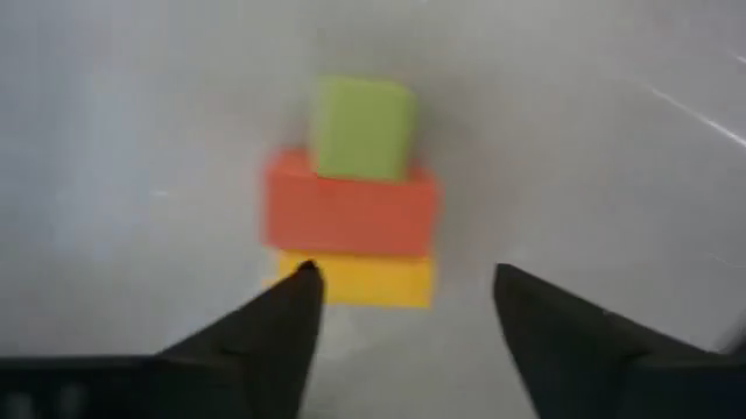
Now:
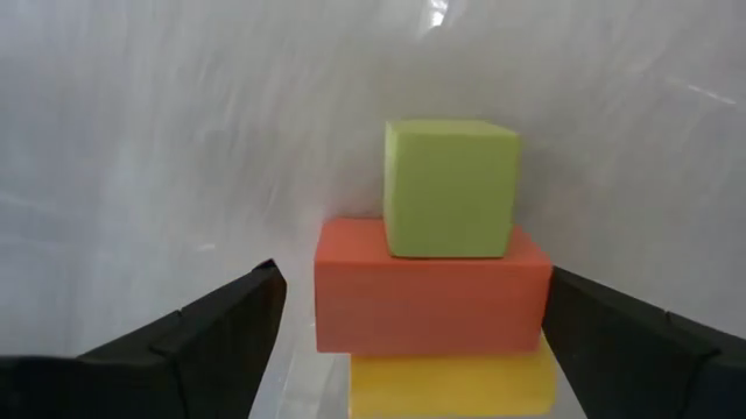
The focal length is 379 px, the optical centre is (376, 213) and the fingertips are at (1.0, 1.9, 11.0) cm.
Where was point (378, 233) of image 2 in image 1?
[310, 157]
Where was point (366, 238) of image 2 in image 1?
[303, 160]
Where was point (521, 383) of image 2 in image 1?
[407, 278]
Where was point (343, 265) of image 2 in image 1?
[288, 178]
